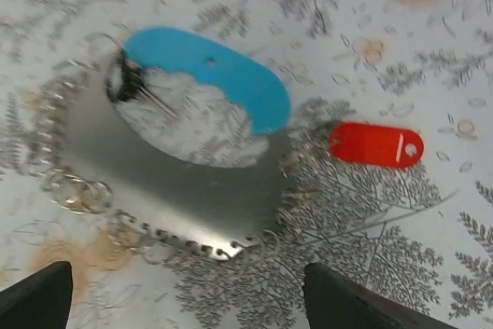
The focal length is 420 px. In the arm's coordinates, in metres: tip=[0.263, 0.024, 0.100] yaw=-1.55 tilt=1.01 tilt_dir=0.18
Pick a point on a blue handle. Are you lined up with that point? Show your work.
Blue handle: pixel (174, 50)
Spot straight below the gripper: (231, 272)
Offset right in the picture: about -0.032 m
Offset up in the picture: about 0.139 m
Picture right, in the arm's axes = (cos(yaw), sin(yaw)) = (cos(-1.55), sin(-1.55)) = (0.021, -1.000)
Picture up, in the arm's axes = (-sin(yaw), cos(yaw)) = (1.000, 0.021)
Move = offset right * picture right + offset up * picture up = -0.032 * (0.021, -1.000) + 0.139 * (1.000, 0.021) = (0.138, 0.035) m
Target = tip + move = (0.263, 0.024) + (0.138, 0.035) = (0.401, 0.059) m
Length of the move = sqrt(0.138^2 + 0.035^2) = 0.142 m
Lined up (within 0.02 m)? 0.142 >= 0.02, so no
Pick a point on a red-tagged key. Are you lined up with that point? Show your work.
Red-tagged key: pixel (368, 144)
Spot straight below the gripper: (231, 272)
Offset right in the picture: about 0.077 m
Offset up in the picture: about 0.069 m
Picture right, in the arm's axes = (cos(yaw), sin(yaw)) = (cos(-1.55), sin(-1.55)) = (0.021, -1.000)
Picture up, in the arm's axes = (-sin(yaw), cos(yaw)) = (1.000, 0.021)
Move = offset right * picture right + offset up * picture up = 0.077 * (0.021, -1.000) + 0.069 * (1.000, 0.021) = (0.071, -0.076) m
Target = tip + move = (0.263, 0.024) + (0.071, -0.076) = (0.334, -0.052) m
Length of the move = sqrt(0.071^2 + (-0.076)^2) = 0.104 m
Lined up (within 0.02 m)? 0.104 >= 0.02, so no
